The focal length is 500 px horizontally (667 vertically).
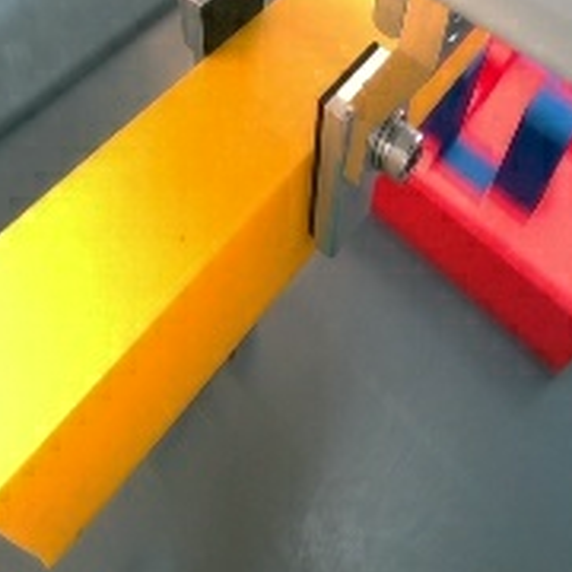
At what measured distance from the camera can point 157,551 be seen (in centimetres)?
30.4

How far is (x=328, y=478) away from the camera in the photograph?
33.0cm

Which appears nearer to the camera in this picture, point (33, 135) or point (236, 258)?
point (236, 258)

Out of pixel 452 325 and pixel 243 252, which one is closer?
pixel 243 252

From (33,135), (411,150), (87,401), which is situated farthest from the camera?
(33,135)

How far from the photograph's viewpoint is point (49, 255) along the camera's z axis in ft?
0.357

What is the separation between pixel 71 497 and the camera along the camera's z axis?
0.353ft

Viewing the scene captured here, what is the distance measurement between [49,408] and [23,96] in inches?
17.04

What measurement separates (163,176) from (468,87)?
0.293m

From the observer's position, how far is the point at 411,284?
39.6 cm

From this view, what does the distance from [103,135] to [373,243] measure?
0.254m

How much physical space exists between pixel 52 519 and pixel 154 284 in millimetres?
45

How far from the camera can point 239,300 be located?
133 millimetres

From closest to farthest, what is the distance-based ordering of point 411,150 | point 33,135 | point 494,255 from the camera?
point 411,150 < point 494,255 < point 33,135

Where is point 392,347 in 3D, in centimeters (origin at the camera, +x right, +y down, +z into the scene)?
(7.8, 3.4, 37.2)

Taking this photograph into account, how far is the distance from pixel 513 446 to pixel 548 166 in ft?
0.466

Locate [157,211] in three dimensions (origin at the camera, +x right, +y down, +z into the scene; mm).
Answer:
(-31, -14, 118)

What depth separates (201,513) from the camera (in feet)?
1.033

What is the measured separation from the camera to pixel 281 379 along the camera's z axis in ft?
1.169

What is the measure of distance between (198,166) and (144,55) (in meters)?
0.416

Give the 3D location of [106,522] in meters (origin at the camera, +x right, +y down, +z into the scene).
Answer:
(-0.114, 0.112, 0.308)

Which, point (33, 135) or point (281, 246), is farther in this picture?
point (33, 135)

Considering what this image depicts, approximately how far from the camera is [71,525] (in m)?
0.113
